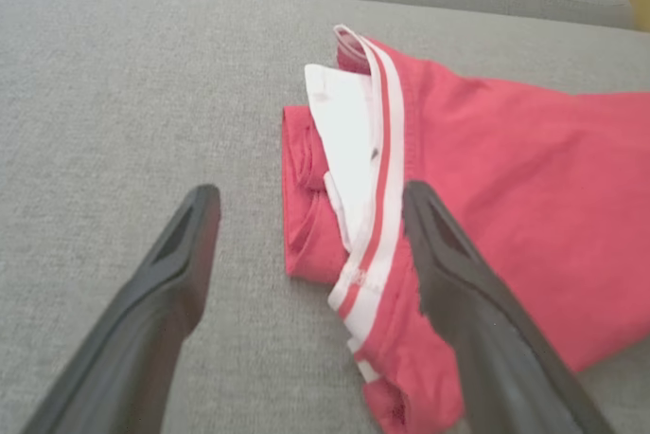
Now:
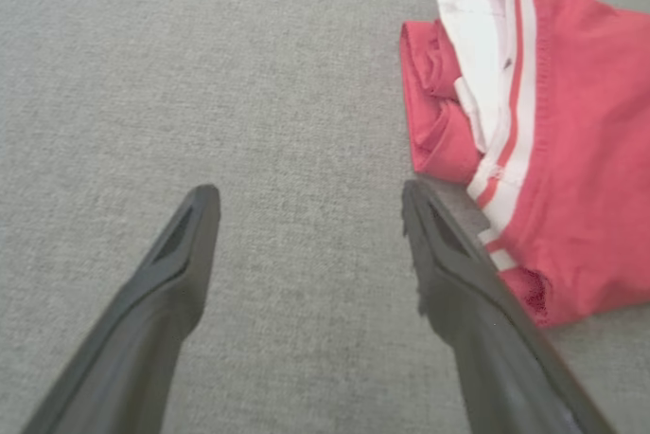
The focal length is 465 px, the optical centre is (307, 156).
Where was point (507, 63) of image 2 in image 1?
[374, 152]
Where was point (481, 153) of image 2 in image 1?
[346, 254]
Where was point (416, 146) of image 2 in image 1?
[289, 245]
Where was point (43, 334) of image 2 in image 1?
out of view
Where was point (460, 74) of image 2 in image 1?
[327, 168]
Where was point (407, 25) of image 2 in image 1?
[286, 110]
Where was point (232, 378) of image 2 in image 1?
out of view
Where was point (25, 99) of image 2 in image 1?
out of view
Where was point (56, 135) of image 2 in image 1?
out of view
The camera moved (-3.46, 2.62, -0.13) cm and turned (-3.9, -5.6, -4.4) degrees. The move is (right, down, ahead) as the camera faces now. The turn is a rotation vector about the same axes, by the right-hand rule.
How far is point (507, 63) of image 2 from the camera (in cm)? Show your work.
Match in image 1: (374, 152)
Lens distortion: small
Without the rotation = (374, 152) rotated by (3.9, 5.6, 4.4) degrees = (423, 127)
Disparity in x = 423 - 507 = -84 px
Pixels from centre = 423 - 307 = 116 px
Depth = (focal length × move right - pixels from centre × move ahead) / disparity = (465 × (-3.46) - 116 × (-0.13)) / (-84) = (-1608.9 - (-15.08)) / (-84) = -1593.82 / (-84) = 19.0 cm
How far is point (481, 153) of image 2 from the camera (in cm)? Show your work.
Match in image 1: (346, 254)
Lens distortion: small
Without the rotation = (346, 254) rotated by (3.9, 5.6, 4.4) degrees = (385, 227)
Disparity in x = 385 - 481 = -96 px
Pixels from centre = 385 - 307 = 78 px
Depth = (focal length × move right - pixels from centre × move ahead) / disparity = (465 × (-3.46) - 78 × (-0.13)) / (-96) = (-1608.9 - (-10.14)) / (-96) = -1598.76 / (-96) = 16.7 cm
